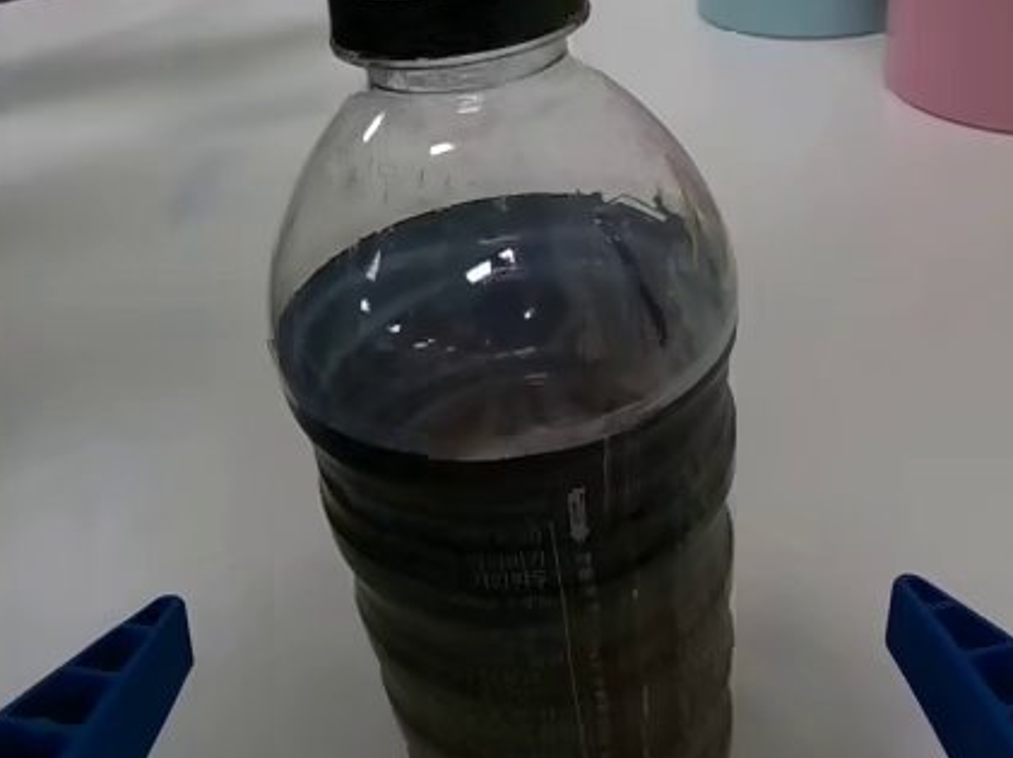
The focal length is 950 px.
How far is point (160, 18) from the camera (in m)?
0.744
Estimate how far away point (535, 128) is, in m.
0.114
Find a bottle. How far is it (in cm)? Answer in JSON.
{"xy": [506, 335], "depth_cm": 11.4}
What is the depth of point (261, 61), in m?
0.629
